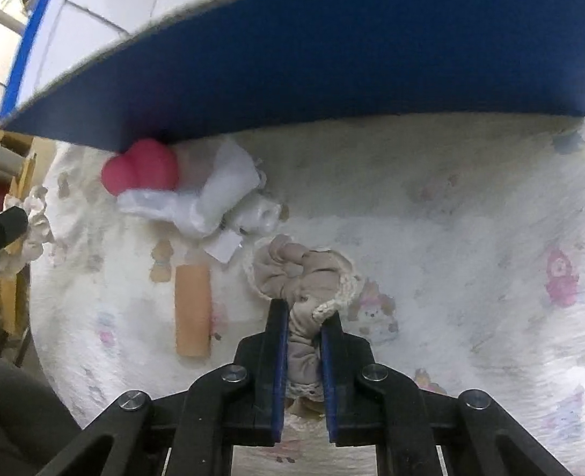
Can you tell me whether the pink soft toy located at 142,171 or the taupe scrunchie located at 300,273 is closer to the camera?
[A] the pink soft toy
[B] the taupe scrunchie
B
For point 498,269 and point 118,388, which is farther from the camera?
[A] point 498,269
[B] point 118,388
B
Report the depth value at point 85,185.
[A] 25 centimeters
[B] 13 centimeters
A
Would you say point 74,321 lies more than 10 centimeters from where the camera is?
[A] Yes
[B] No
A
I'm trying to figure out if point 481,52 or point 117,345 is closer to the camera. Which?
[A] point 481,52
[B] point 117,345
A
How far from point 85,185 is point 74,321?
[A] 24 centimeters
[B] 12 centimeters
B
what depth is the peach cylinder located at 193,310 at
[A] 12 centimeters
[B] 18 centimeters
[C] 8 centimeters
B
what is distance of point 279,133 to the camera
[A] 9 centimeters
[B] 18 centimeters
B
